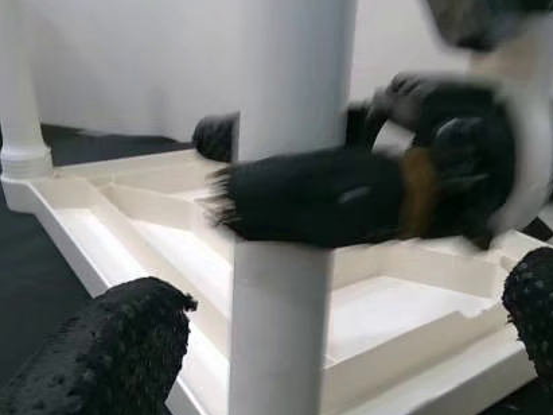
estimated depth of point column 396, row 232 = 0.165 m
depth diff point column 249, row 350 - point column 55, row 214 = -0.266 m
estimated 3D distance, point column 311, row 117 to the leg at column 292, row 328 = 0.068 m
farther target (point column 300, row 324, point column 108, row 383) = point column 300, row 324
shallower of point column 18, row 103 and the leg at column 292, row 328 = the leg at column 292, row 328
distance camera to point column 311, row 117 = 0.155 m
